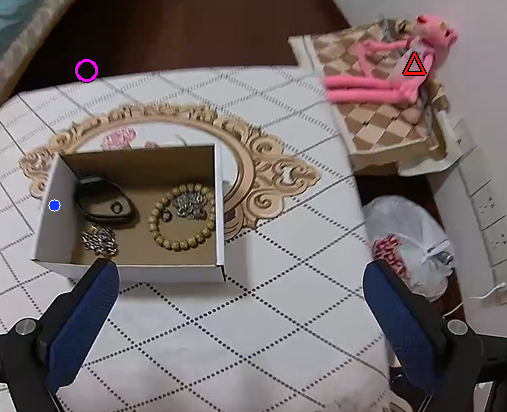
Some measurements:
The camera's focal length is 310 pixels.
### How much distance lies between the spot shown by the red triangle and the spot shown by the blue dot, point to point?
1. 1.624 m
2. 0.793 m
2. 0.793 m

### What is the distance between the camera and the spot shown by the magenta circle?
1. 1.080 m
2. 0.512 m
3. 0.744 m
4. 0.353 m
1. 1.080 m

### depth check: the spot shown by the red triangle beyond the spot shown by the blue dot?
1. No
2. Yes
2. Yes

